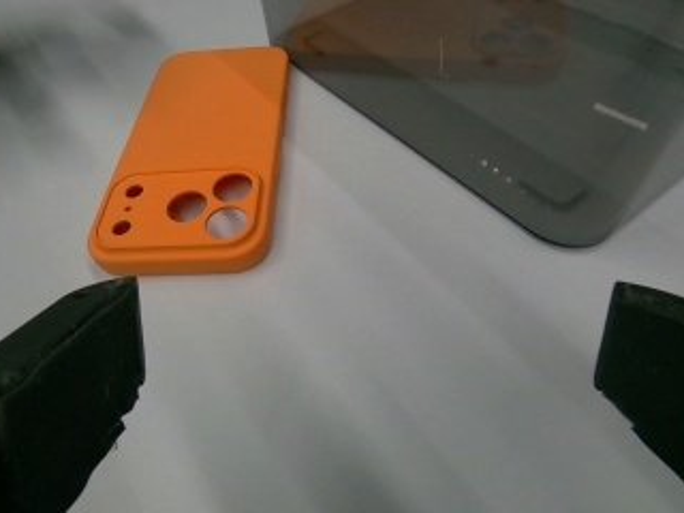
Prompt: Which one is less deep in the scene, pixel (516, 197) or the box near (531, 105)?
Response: pixel (516, 197)

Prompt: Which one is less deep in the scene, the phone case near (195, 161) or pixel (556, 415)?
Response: pixel (556, 415)

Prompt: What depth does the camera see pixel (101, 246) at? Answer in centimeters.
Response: 18.0 cm

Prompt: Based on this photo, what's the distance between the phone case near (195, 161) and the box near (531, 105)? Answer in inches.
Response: 6.5 in

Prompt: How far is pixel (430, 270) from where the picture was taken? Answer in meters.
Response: 0.182 m

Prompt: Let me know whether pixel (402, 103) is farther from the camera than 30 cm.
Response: no

